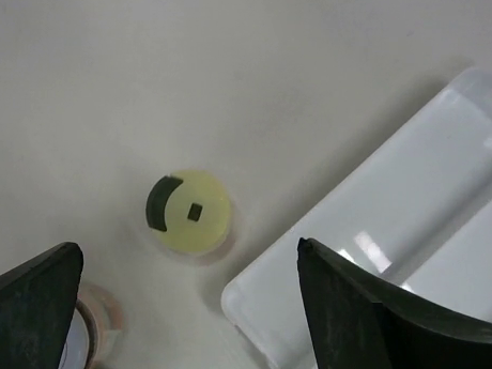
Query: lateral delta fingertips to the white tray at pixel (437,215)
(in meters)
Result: right: 0.188 m
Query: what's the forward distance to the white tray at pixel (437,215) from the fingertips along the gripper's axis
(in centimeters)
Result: 11.5 cm
